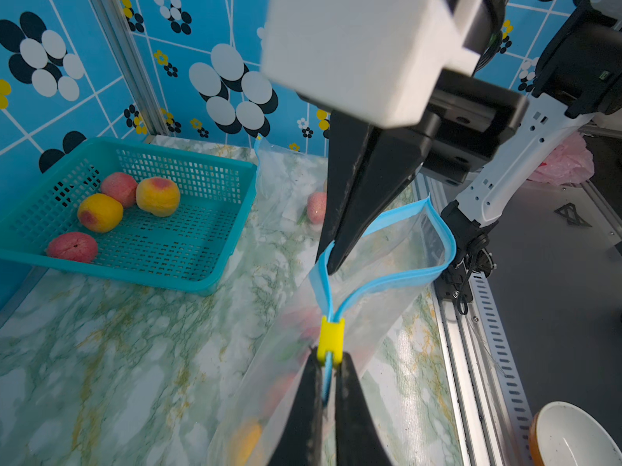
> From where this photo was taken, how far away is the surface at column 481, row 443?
The depth is 385 millimeters.
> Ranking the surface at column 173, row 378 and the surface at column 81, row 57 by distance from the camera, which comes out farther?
The farther one is the surface at column 81, row 57.
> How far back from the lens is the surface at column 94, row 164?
The depth is 538 millimeters.
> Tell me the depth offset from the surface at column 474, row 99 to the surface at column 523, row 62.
Roughly 460 millimeters farther from the camera.
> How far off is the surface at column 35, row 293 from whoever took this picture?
Roughly 465 millimeters from the viewpoint.
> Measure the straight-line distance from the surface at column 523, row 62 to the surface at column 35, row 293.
About 1067 millimeters.
